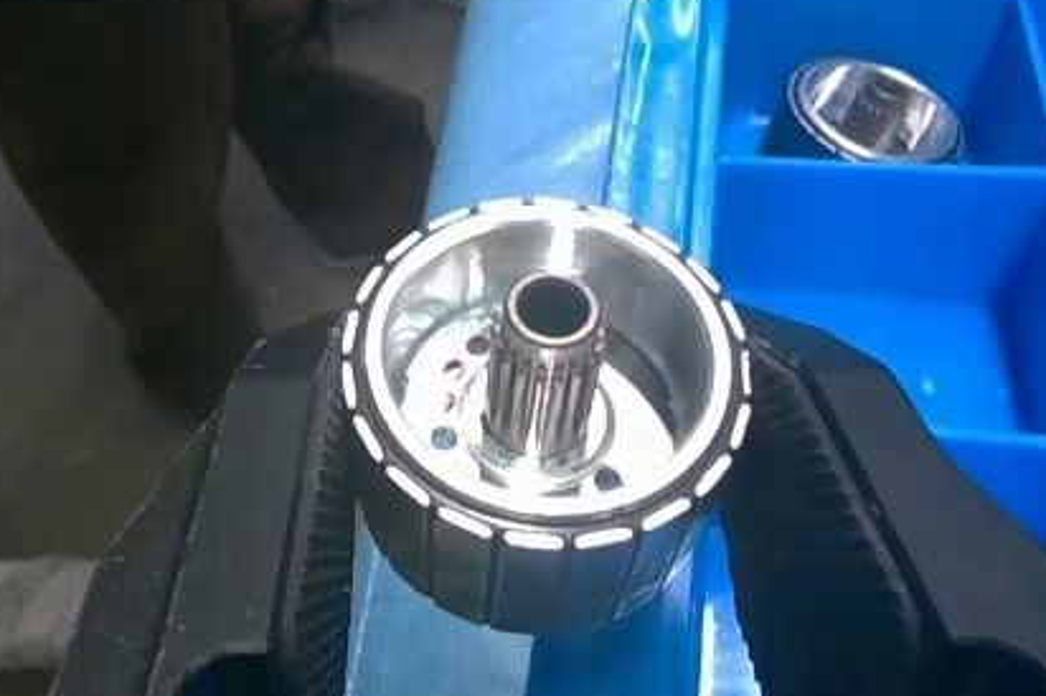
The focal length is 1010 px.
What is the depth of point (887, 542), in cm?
6.5
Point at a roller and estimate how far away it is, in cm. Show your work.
Location: (539, 405)
Edge pixels: (528, 198), (568, 631)
Apparent span = √((568 − 528)² + (631 − 198)²) = 435 px
Actual span ≈ 3.9 cm
Distance from the camera = focal length × actual span / apparent span = 1010 × 3.9 / 435 = 9.1 cm
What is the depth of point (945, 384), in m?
0.177
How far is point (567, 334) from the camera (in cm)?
8.5
